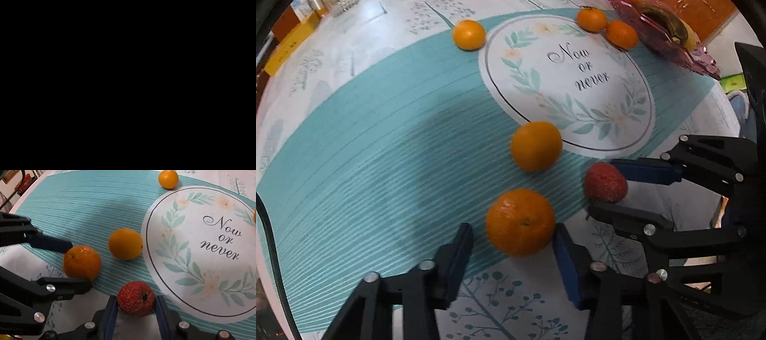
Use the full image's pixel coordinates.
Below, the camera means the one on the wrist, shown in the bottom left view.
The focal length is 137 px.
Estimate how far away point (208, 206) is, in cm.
16.7
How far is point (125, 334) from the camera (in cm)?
12.2
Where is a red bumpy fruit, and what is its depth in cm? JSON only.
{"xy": [136, 298], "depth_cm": 10.6}
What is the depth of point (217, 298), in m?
0.12
